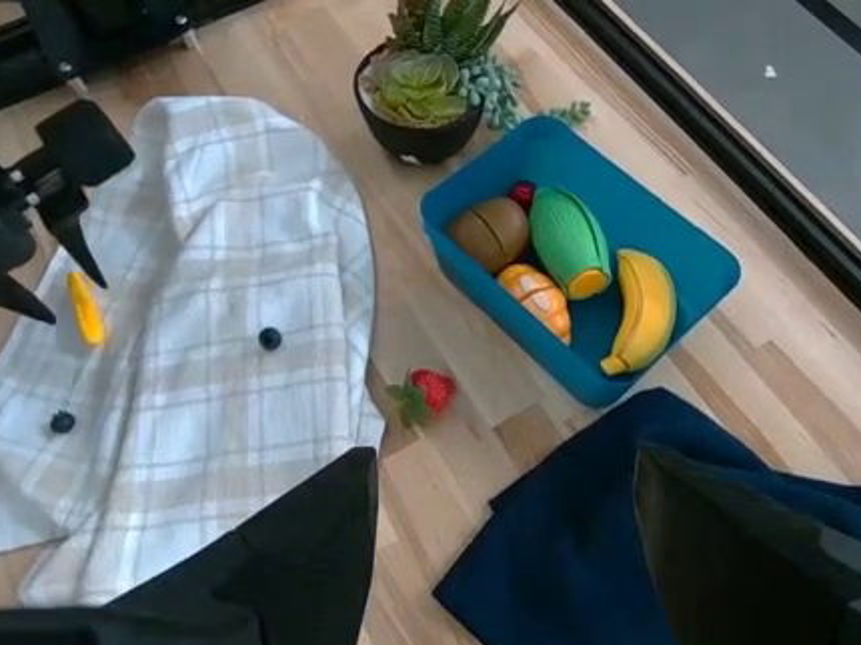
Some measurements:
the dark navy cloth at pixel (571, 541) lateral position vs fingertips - Right 61 millimetres
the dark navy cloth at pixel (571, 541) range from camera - 399 millimetres
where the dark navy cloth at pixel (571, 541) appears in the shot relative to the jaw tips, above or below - Below
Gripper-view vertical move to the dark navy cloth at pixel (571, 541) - Down
